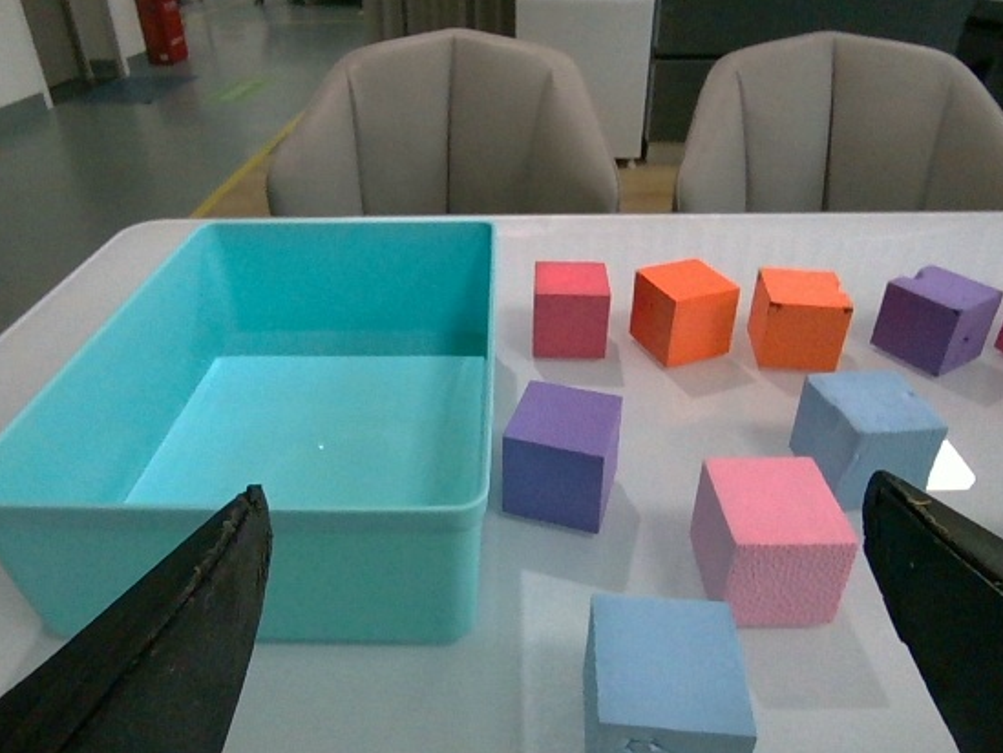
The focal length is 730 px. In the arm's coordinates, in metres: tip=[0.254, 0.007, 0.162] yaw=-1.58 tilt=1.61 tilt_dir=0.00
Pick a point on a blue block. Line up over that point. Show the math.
Blue block: at (665, 689)
Spot straight below the gripper: below the picture
Gap right in the picture: about 0.068 m
Gap up in the picture: about 0.101 m
Picture right, in the arm's axes = (cos(yaw), sin(yaw)) = (cos(-1.58), sin(-1.58)) = (-0.009, -1.000)
Picture up, in the arm's axes = (-sin(yaw), cos(yaw)) = (1.000, -0.009)
Move = gap right * picture right + gap up * picture up = 0.068 * (-0.009, -1.000) + 0.101 * (1.000, -0.009) = (0.100, -0.069) m
New position = tip + move = (0.254, 0.007) + (0.100, -0.069) = (0.354, -0.062) m
Length of the move = sqrt(0.100^2 + (-0.069)^2) = 0.121 m
Already lined up (within 0.02 m)? 0.121 >= 0.02, so no
